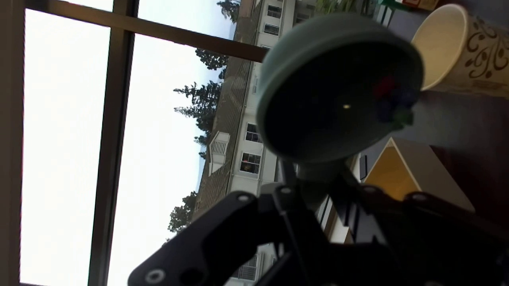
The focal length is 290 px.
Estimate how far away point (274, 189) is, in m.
0.132
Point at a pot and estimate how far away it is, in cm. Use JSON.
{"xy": [338, 99], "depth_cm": 12.4}
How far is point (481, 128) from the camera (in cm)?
34.8
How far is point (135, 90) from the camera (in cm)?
96.0
